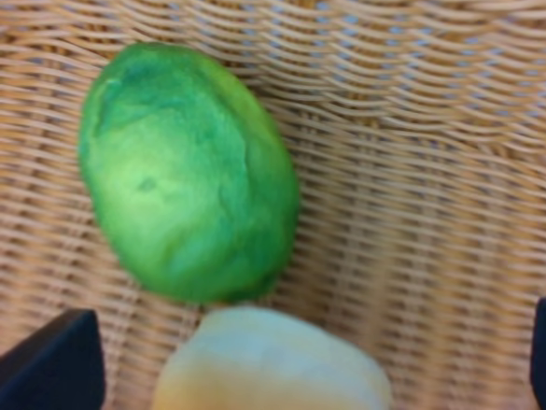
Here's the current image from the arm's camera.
Sweeping the green fruit seen at x=187, y=173 away from the peach seen at x=271, y=359 means moving it which way in the image, right or left?
[A] right [B] left
B
After swapping the green fruit seen at x=187, y=173 with the peach seen at x=271, y=359, is the green fruit seen at x=187, y=173 on the left or right side of the peach seen at x=271, y=359, as seen by the camera?
[A] right [B] left
A
